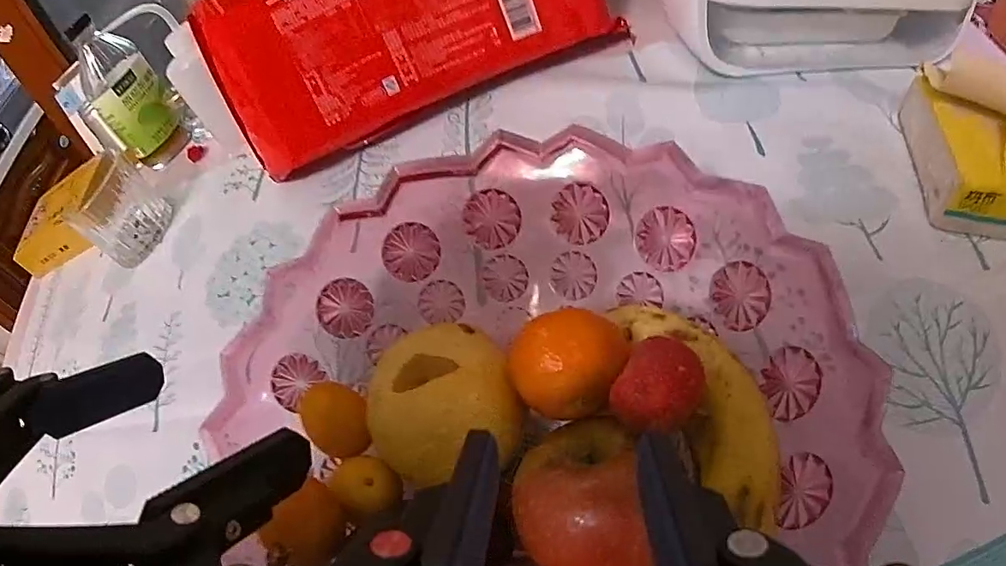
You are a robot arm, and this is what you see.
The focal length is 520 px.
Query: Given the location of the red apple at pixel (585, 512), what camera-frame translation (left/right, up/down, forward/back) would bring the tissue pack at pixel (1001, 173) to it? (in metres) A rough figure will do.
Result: left by 0.24 / down by 0.14 / back by 0.05
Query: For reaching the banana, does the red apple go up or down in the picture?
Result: up
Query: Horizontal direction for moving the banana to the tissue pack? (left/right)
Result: right
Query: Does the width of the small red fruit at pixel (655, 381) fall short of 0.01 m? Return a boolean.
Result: false
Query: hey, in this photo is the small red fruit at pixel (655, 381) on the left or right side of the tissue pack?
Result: left
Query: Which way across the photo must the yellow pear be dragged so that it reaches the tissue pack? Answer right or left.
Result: right
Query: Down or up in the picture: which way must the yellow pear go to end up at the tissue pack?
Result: up
